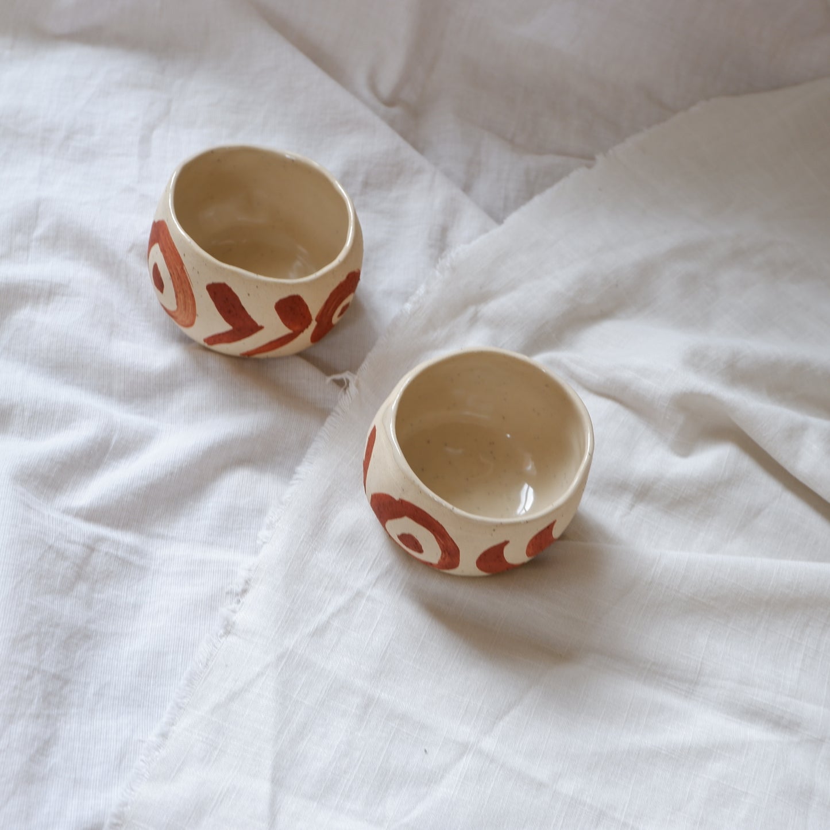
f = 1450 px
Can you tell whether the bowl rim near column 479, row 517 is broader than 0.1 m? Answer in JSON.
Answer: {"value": false}
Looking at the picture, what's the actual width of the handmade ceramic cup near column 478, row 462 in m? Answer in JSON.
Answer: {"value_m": 0.096}
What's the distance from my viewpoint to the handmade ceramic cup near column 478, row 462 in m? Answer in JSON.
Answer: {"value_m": 0.610}
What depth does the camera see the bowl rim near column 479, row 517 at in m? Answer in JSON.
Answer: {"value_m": 0.538}
